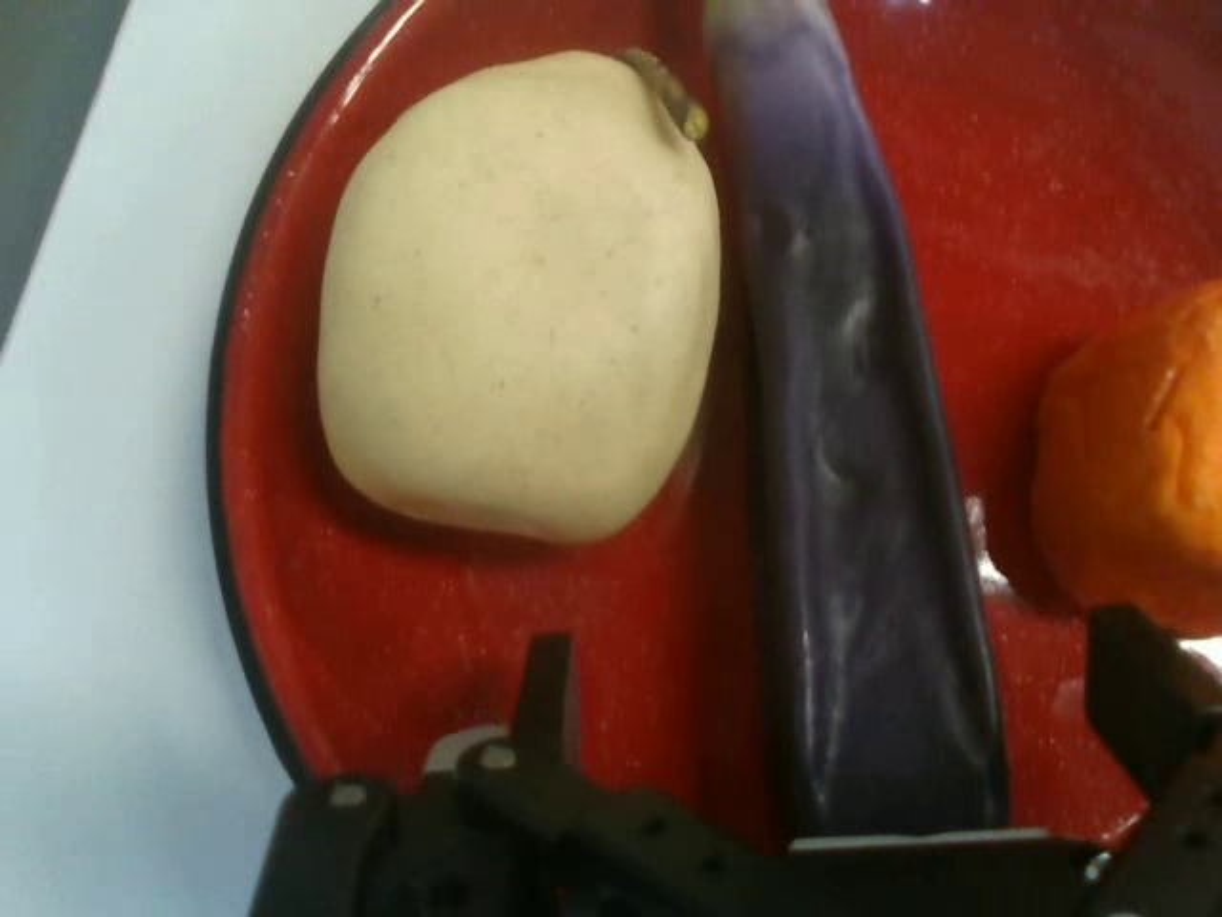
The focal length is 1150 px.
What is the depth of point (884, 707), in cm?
18.8
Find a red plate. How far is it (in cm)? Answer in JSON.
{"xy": [1148, 136], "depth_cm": 24.3}
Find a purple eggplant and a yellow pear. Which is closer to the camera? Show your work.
Purple eggplant: pixel (862, 478), depth ≈ 19.6 cm
Yellow pear: pixel (520, 289), depth ≈ 17.4 cm
Comparison: 17.4 < 19.6
Closer: yellow pear
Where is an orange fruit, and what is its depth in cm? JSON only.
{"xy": [1140, 459], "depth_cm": 18.9}
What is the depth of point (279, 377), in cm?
20.7
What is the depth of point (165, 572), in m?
0.227
